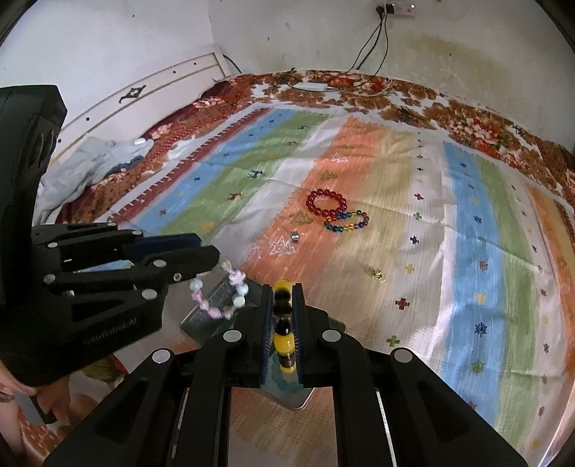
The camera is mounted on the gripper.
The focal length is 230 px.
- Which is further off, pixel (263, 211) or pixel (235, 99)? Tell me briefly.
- Pixel (235, 99) is further.
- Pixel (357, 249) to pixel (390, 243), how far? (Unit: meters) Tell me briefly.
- roughly 0.057 m
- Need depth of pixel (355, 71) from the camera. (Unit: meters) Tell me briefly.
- Its depth is about 0.844 m.
